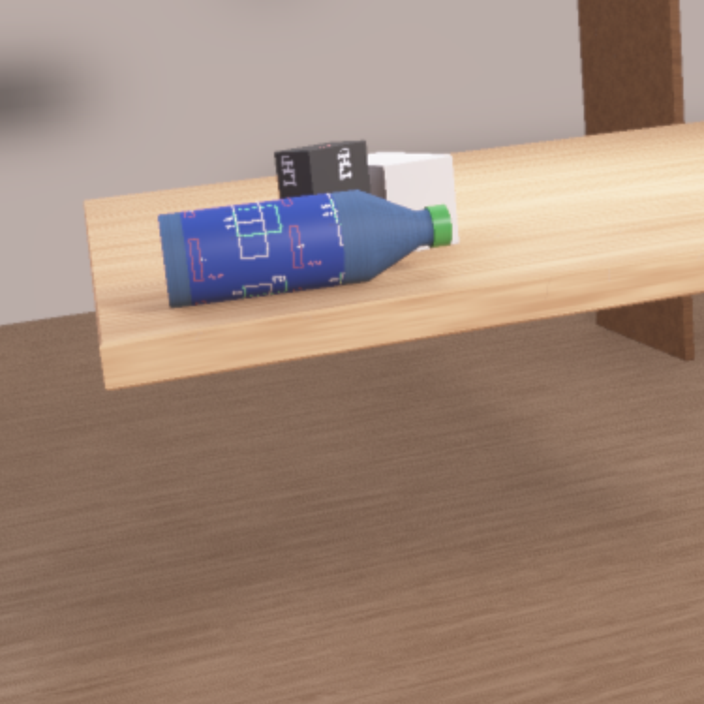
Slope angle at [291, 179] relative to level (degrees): 90
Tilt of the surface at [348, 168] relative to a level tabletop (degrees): 90
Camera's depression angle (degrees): 15
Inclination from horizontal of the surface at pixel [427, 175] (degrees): 90
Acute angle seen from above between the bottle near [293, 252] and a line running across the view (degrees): 11
